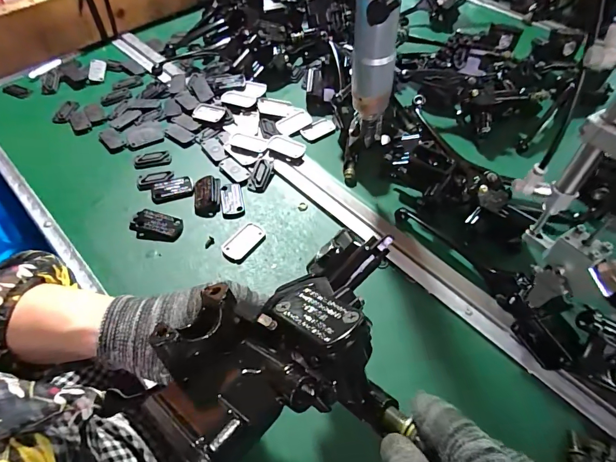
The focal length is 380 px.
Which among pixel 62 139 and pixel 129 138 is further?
pixel 62 139

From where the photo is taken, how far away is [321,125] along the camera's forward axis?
0.56m

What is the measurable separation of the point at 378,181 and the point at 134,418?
0.40 m

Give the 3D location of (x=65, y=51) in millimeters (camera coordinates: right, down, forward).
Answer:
(-430, -319, 669)

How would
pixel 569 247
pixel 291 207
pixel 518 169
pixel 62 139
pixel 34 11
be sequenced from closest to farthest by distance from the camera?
pixel 569 247 → pixel 291 207 → pixel 518 169 → pixel 34 11 → pixel 62 139

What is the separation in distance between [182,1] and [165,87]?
244 millimetres

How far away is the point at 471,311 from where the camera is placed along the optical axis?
389mm

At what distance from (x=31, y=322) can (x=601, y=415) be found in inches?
17.98

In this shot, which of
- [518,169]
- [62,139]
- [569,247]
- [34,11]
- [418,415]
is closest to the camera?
[418,415]

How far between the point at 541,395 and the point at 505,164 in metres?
0.31

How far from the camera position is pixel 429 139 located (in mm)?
458

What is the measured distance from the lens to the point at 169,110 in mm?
575

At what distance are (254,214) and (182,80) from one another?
11.88 inches

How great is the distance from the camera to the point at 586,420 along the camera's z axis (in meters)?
0.33

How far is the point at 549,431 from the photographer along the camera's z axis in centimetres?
32.5

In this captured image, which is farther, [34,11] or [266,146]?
[34,11]

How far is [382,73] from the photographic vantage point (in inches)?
14.17

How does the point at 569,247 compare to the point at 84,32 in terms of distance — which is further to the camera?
the point at 84,32

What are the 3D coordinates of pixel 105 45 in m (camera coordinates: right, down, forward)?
(-0.369, -0.338, 0.688)

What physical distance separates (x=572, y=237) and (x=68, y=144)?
0.78 m

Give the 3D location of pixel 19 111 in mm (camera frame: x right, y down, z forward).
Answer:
(-494, -206, 648)

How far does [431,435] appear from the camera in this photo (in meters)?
0.16

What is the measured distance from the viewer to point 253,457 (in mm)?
310
